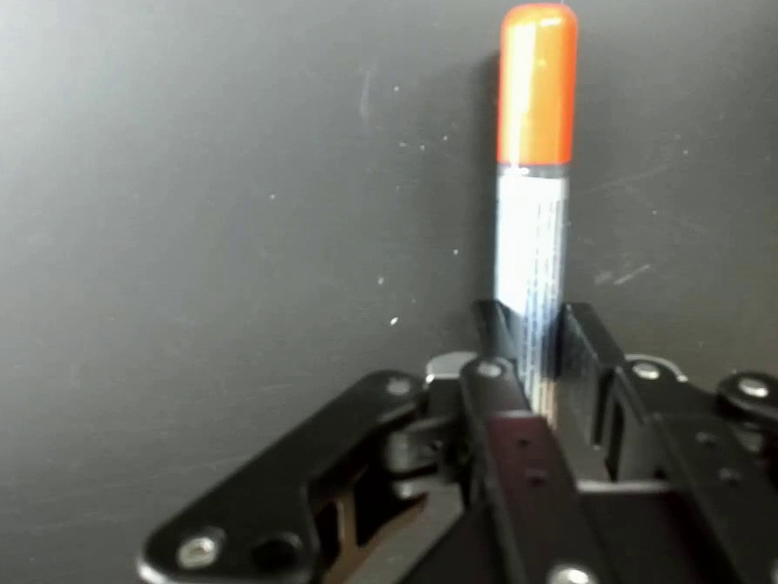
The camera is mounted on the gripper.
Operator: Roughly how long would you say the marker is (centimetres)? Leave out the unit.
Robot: 9.1
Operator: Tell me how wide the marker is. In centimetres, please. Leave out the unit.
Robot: 1.8
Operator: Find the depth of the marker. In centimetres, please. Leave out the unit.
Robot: 15.7
